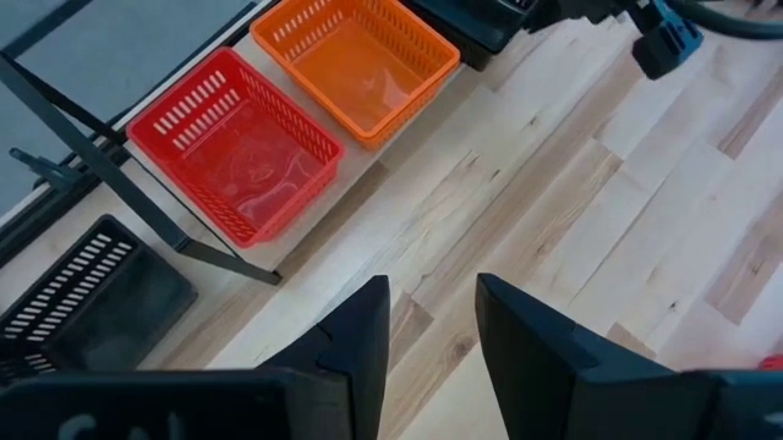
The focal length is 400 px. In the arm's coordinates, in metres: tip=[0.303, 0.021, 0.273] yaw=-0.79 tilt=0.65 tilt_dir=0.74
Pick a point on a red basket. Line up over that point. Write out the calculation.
Red basket: pixel (226, 135)
Spot straight below the gripper: (398, 330)
Error right in the picture ≈ -0.168 m
Error up in the picture ≈ 0.184 m
Picture right, in the arm's axes = (cos(yaw), sin(yaw)) = (cos(-0.79), sin(-0.79)) = (0.704, -0.710)
Picture up, in the arm's axes = (-sin(yaw), cos(yaw)) = (0.710, 0.704)
Move = error right * picture right + error up * picture up = -0.168 * (0.704, -0.710) + 0.184 * (0.710, 0.704) = (0.012, 0.249) m
Goal = tip + move = (0.303, 0.021) + (0.012, 0.249) = (0.315, 0.270) m
Length of the move = sqrt(0.012^2 + 0.249^2) = 0.249 m
Lined up already (within 0.02 m)? 0.249 >= 0.02, so no
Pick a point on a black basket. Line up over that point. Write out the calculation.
Black basket: pixel (480, 23)
Spot straight below the gripper: (398, 330)
Error right in the picture ≈ 0.074 m
Error up in the picture ≈ 0.269 m
Picture right, in the arm's axes = (cos(yaw), sin(yaw)) = (cos(-0.79), sin(-0.79)) = (0.704, -0.710)
Picture up, in the arm's axes = (-sin(yaw), cos(yaw)) = (0.710, 0.704)
Move = error right * picture right + error up * picture up = 0.074 * (0.704, -0.710) + 0.269 * (0.710, 0.704) = (0.243, 0.137) m
Goal = tip + move = (0.303, 0.021) + (0.243, 0.137) = (0.546, 0.158) m
Length of the move = sqrt(0.243^2 + 0.137^2) = 0.279 m
Lined up already (within 0.02 m)? 0.279 >= 0.02, so no
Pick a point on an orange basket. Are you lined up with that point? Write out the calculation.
Orange basket: pixel (355, 48)
Spot straight below the gripper: (398, 330)
Error right in the picture ≈ -0.045 m
Error up in the picture ≈ 0.278 m
Picture right, in the arm's axes = (cos(yaw), sin(yaw)) = (cos(-0.79), sin(-0.79)) = (0.704, -0.710)
Picture up, in the arm's axes = (-sin(yaw), cos(yaw)) = (0.710, 0.704)
Move = error right * picture right + error up * picture up = -0.045 * (0.704, -0.710) + 0.278 * (0.710, 0.704) = (0.166, 0.228) m
Goal = tip + move = (0.303, 0.021) + (0.166, 0.228) = (0.469, 0.249) m
Length of the move = sqrt(0.166^2 + 0.228^2) = 0.282 m
Lined up (within 0.02 m)? 0.282 >= 0.02, so no
